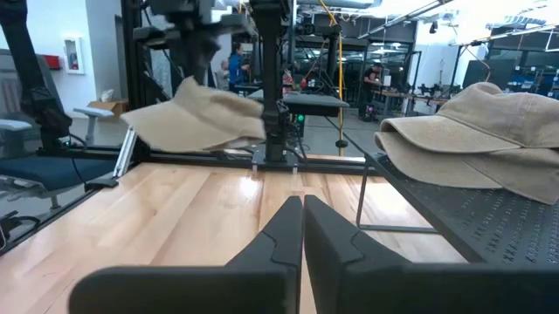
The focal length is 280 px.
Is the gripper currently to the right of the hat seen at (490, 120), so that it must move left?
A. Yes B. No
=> B
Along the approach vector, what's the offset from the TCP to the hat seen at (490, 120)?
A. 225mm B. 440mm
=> A
